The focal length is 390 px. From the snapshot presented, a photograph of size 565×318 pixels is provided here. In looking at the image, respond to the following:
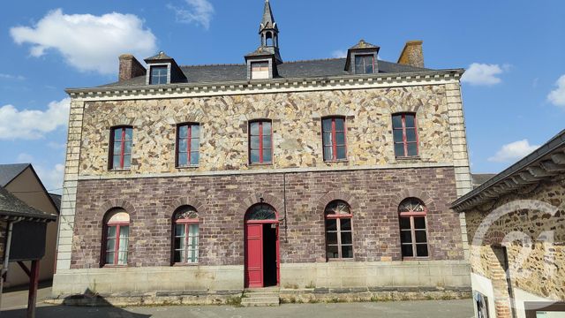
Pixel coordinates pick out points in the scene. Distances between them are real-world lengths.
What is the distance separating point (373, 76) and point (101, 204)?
34.6ft

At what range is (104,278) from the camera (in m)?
12.8

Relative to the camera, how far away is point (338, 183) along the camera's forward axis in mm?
13023

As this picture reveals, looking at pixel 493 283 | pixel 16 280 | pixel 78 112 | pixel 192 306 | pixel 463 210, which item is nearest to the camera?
pixel 493 283

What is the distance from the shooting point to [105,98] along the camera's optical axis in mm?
14266

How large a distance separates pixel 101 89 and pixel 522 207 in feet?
44.7

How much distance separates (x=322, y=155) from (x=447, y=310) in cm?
592

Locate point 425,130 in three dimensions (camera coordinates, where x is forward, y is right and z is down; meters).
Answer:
(13.27, 4.94, -0.99)

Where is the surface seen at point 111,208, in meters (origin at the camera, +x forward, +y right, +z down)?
(13.49, -5.98, 1.75)

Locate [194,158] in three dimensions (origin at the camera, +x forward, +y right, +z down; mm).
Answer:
(13766, -3140, -16)

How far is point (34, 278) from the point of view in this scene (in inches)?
368

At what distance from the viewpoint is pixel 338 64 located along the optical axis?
53.6 ft

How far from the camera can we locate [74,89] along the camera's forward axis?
560 inches

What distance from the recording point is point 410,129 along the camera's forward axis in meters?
13.5

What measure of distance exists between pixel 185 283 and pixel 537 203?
34.3ft

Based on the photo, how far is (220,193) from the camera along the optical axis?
13.2 m

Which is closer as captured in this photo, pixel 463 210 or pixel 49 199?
pixel 463 210

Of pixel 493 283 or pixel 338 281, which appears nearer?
pixel 493 283

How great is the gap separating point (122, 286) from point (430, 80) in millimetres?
12639

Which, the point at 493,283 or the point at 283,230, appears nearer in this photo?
the point at 493,283

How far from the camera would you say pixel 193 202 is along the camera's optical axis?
13.2 meters

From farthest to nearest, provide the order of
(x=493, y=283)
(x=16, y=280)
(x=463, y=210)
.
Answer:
(x=16, y=280) > (x=463, y=210) > (x=493, y=283)

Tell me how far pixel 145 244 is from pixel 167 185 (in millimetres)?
2110
